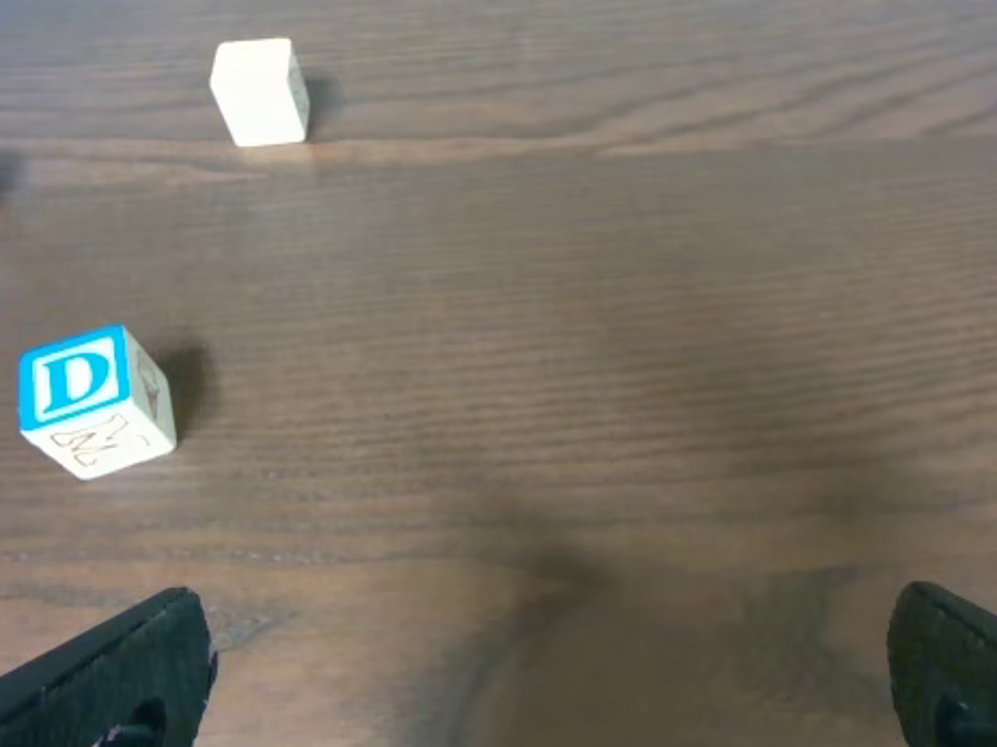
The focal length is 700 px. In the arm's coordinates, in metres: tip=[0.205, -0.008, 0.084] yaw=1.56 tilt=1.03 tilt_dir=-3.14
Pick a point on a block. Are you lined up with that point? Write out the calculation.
Block: pixel (93, 384)
Where the gripper would land if it went straight down: (545, 740)
Gap right in the image ≈ -0.127 m
Gap up in the image ≈ 0.085 m
Image right, in the arm's axes = (cos(yaw), sin(yaw)) = (cos(1.56), sin(1.56)) = (0.011, 1.000)
Image up, in the arm's axes = (-sin(yaw), cos(yaw)) = (-1.000, 0.011)
Move = gap right · image right + gap up · image up = -0.127 · (0.011, 1.000) + 0.085 · (-1.000, 0.011) = (-0.086, -0.126) m
Goal = tip + move = (0.205, -0.008) + (-0.086, -0.126) = (0.119, -0.134) m
Distance to move = √((-0.086)² + (-0.126)²) = 0.153 m
Lined up (within 0.02 m)? 0.153 ≥ 0.02, so no
